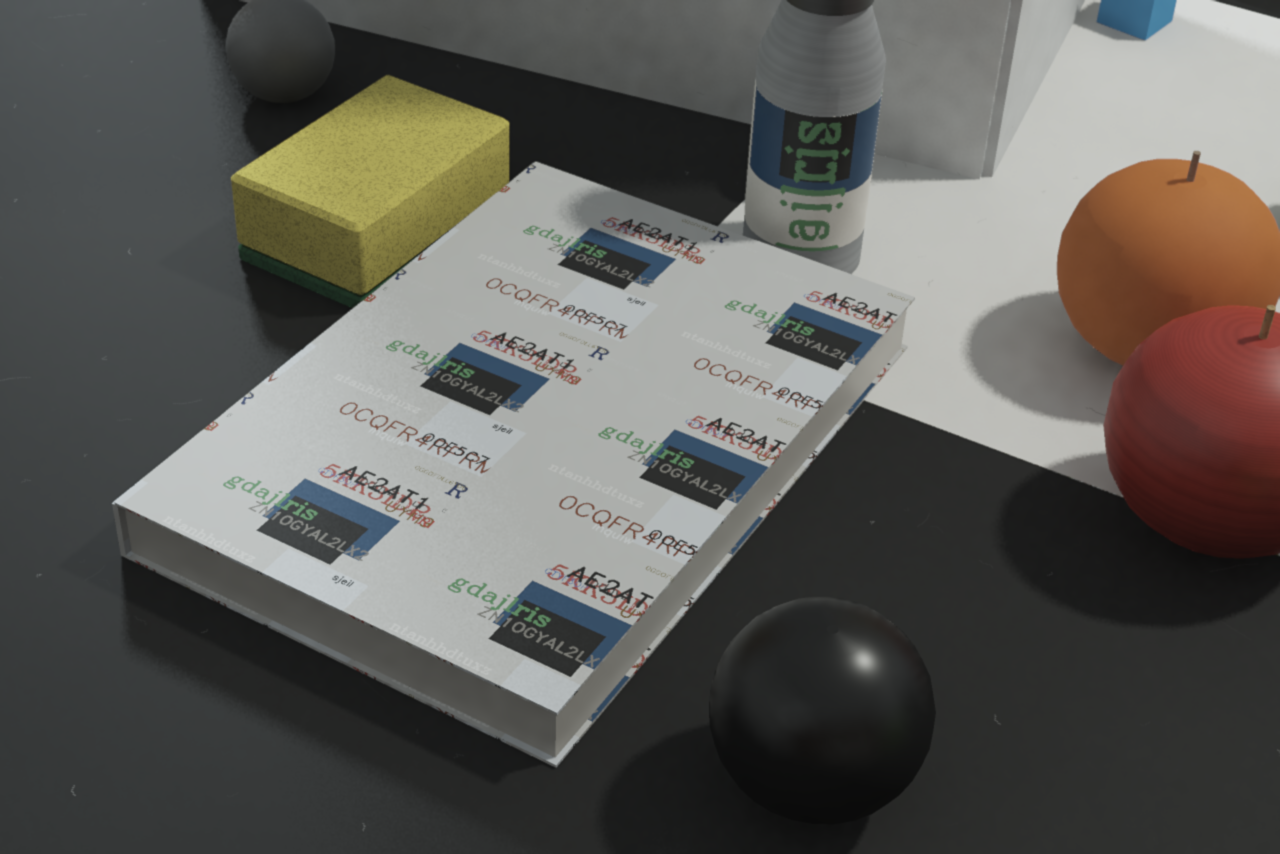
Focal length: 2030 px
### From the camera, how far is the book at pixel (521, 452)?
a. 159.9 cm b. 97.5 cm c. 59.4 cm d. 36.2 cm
c. 59.4 cm

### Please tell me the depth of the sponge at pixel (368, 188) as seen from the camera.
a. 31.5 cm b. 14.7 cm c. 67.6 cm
c. 67.6 cm

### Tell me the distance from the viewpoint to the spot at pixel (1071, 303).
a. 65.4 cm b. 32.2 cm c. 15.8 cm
a. 65.4 cm

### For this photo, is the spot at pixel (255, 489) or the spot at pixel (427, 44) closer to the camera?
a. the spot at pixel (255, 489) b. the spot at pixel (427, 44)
a. the spot at pixel (255, 489)

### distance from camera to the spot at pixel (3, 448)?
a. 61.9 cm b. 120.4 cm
a. 61.9 cm

